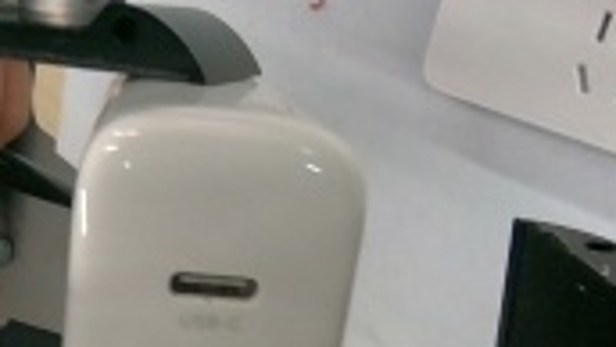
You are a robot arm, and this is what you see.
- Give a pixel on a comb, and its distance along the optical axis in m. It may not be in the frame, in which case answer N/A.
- N/A
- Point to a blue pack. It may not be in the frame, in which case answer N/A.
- N/A
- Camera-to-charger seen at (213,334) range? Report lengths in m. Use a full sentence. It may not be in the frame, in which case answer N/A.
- The distance from the camera to the charger seen at (213,334) is 0.060 meters.
